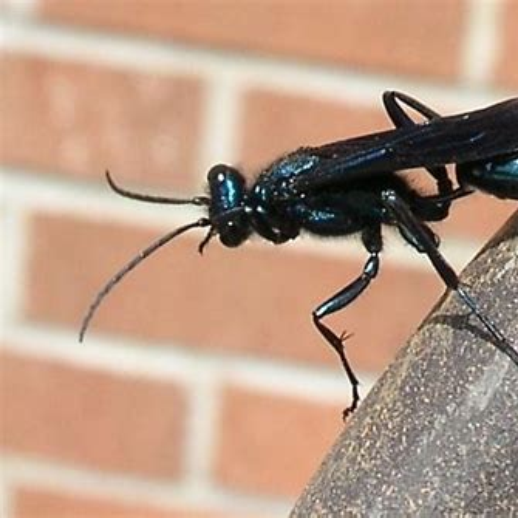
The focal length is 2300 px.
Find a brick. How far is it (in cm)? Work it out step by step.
Location: (220, 293)
Opposite edges: (28, 271), (421, 317)
Size in the image = sqrt((421 - 28)**2 + (317 - 271)**2) = 396 px
Real size ~ 18.5 cm
Depth = focal length * real size / size in the image = 2300 * 18.5 / 396 = 107.4 cm
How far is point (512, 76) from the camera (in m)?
1.016
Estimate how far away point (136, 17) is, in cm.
104.6
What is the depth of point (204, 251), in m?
1.086
